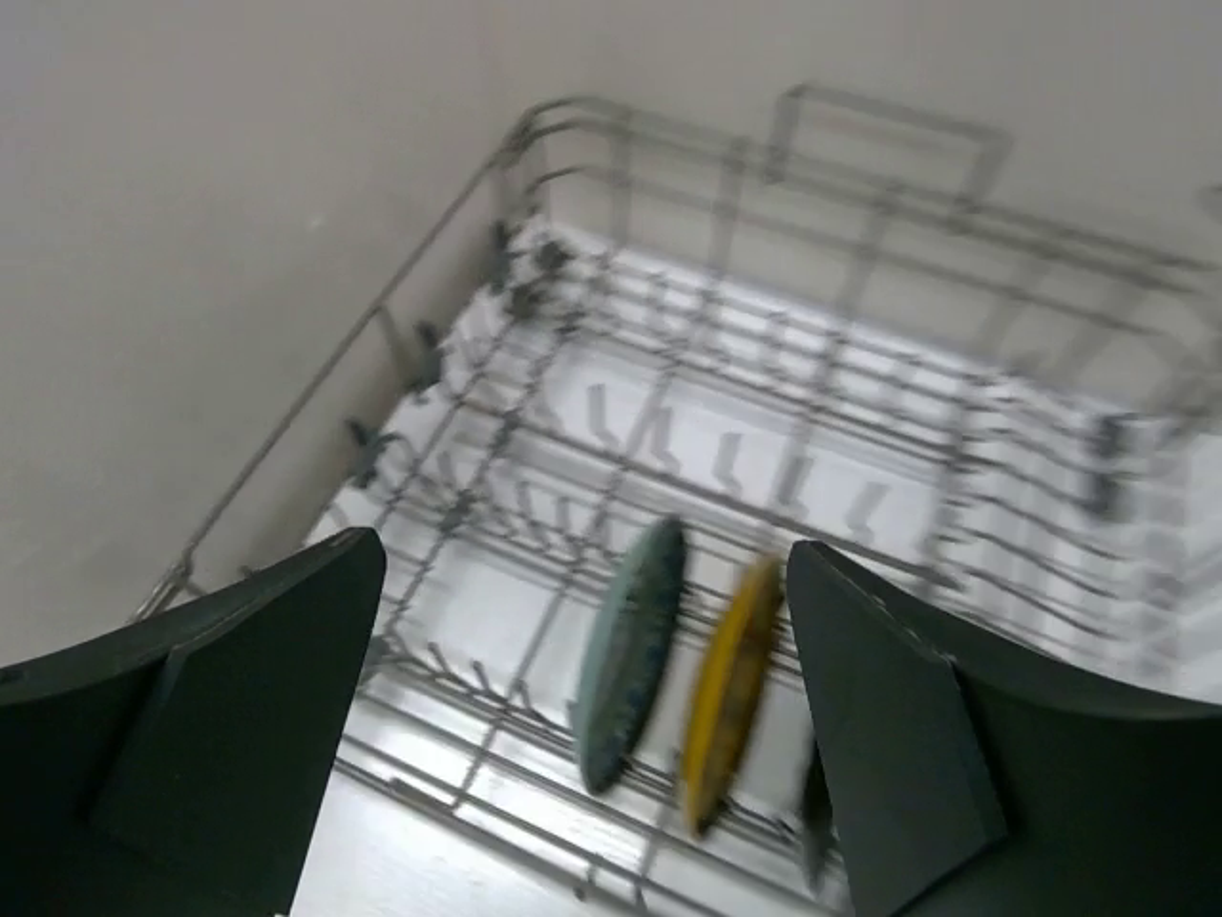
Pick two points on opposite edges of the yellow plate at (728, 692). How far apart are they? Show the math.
Physical size ≈ 12.8 cm
Edges: (692, 830), (761, 558)
Apparent size = √((761 − 692)² + (830 − 558)²) = 281 px
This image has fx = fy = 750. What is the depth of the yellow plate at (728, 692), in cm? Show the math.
Distance = focal length × physical size ÷ apparent size = 750 × 12.8 ÷ 281 = 34.2 cm
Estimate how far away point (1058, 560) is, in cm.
52.2
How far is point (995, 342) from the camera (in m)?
0.567
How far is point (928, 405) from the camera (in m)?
0.568
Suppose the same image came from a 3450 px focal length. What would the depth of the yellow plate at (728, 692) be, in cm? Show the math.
Distance = focal length × physical size ÷ apparent size = 3450 × 12.8 ÷ 281 = 157.2 cm
